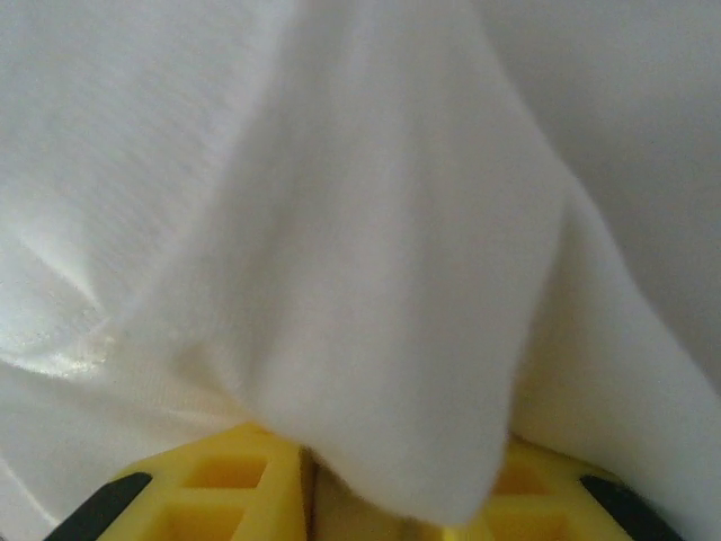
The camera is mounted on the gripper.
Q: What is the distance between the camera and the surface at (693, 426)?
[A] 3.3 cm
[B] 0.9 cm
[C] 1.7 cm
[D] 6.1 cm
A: [D]
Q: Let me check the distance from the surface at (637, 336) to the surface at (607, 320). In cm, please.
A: 0.4 cm
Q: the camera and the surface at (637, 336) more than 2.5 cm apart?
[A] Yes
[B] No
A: [A]
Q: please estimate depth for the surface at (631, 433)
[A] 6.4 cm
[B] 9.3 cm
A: [A]
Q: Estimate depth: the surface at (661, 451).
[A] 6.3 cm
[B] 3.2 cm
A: [A]
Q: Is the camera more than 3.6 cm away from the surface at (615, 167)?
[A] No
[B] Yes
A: [B]
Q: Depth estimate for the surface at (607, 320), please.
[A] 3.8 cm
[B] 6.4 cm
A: [B]
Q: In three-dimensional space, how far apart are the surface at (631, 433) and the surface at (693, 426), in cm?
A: 0.8 cm
